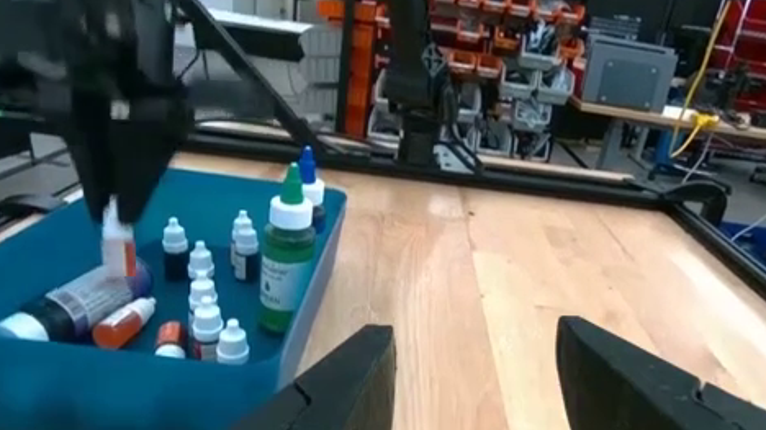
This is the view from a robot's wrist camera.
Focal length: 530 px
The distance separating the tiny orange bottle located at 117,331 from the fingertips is 0.29 m.
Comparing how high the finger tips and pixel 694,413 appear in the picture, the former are higher.
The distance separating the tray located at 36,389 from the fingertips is 0.23 m.
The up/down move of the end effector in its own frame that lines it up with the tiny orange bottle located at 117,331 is 0.10 m down.
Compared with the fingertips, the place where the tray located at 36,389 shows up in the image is lower.
